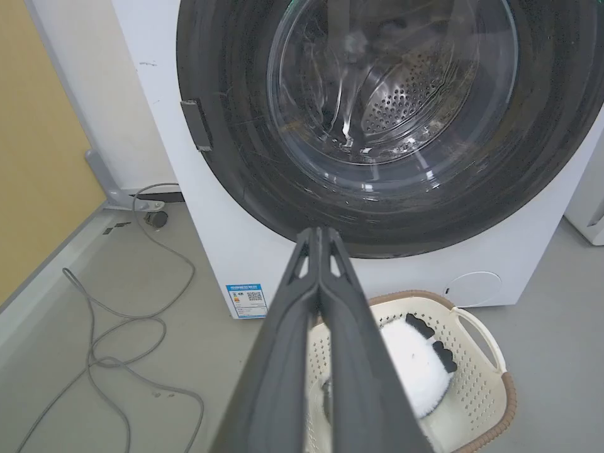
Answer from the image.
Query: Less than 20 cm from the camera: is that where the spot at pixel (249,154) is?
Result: No.
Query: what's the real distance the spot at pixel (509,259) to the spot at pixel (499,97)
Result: Approximately 30.6 cm.
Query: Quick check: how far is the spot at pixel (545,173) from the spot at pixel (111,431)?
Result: Approximately 82.8 cm.
